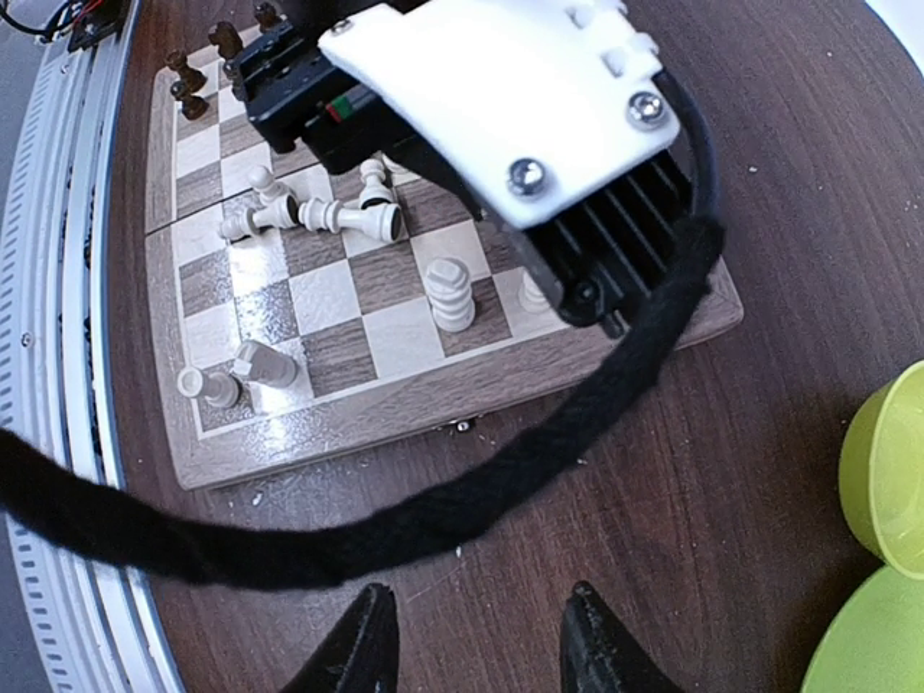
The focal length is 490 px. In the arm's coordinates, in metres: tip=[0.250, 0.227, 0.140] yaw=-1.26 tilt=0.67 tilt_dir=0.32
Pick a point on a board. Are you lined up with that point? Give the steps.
Board: pixel (335, 299)
Going straight down, the gripper lands at: (480, 530)
Error right in the image ≈ -0.065 m
Error up in the image ≈ 0.105 m
Image right, in the arm's axes = (cos(yaw), sin(yaw)) = (cos(-1.26), sin(-1.26)) = (0.306, -0.952)
Image up, in the arm's axes = (-sin(yaw), cos(yaw)) = (0.952, 0.306)
Move = error right * image right + error up * image up = -0.065 * (0.306, -0.952) + 0.105 * (0.952, 0.306) = (0.080, 0.094) m
Goal = tip + move = (0.250, 0.227) + (0.080, 0.094) = (0.330, 0.321) m
Distance to move = sqrt(0.080^2 + 0.094^2) = 0.123 m
Lined up (within 0.02 m)? 0.123 >= 0.02, so no
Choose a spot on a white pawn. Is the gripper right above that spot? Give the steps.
White pawn: pixel (448, 280)
Going straight down, the gripper lands at: (480, 530)
Error right in the image ≈ -0.009 m
Error up in the image ≈ 0.091 m
Image right, in the arm's axes = (cos(yaw), sin(yaw)) = (cos(-1.26), sin(-1.26)) = (0.306, -0.952)
Image up, in the arm's axes = (-sin(yaw), cos(yaw)) = (0.952, 0.306)
Move = error right * image right + error up * image up = -0.009 * (0.306, -0.952) + 0.091 * (0.952, 0.306) = (0.084, 0.036) m
Goal = tip + move = (0.250, 0.227) + (0.084, 0.036) = (0.334, 0.263) m
Distance to move = sqrt(0.084^2 + 0.036^2) = 0.091 m
Lined up (within 0.02 m)? 0.091 >= 0.02, so no
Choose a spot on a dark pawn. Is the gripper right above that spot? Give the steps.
Dark pawn: pixel (191, 75)
Going straight down, the gripper lands at: (480, 530)
Error right in the image ≈ -0.177 m
Error up in the image ≈ 0.257 m
Image right, in the arm's axes = (cos(yaw), sin(yaw)) = (cos(-1.26), sin(-1.26)) = (0.306, -0.952)
Image up, in the arm's axes = (-sin(yaw), cos(yaw)) = (0.952, 0.306)
Move = error right * image right + error up * image up = -0.177 * (0.306, -0.952) + 0.257 * (0.952, 0.306) = (0.191, 0.247) m
Goal = tip + move = (0.250, 0.227) + (0.191, 0.247) = (0.441, 0.474) m
Distance to move = sqrt(0.191^2 + 0.247^2) = 0.312 m
Lined up (within 0.02 m)? 0.312 >= 0.02, so no
